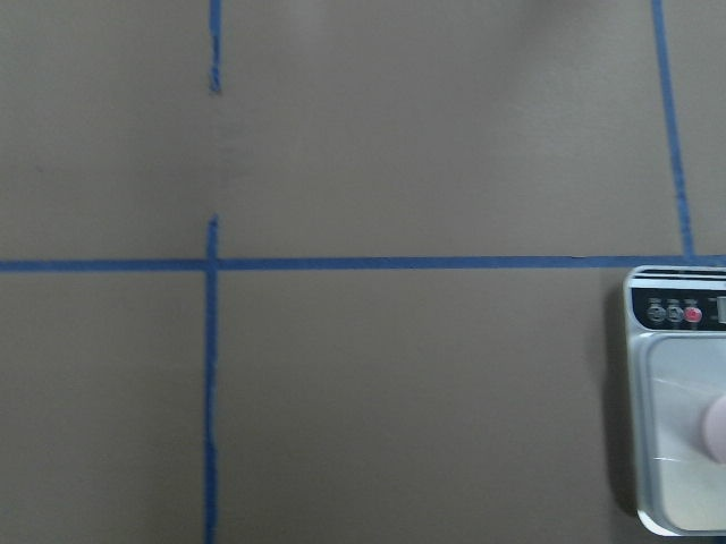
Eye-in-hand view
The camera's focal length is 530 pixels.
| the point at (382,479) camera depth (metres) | 0.414 |
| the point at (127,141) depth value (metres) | 0.446 |
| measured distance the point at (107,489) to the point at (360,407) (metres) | 0.205 |
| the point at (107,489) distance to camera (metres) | 0.407 |
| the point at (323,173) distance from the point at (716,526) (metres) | 0.403 |
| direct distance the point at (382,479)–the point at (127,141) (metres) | 0.350 |
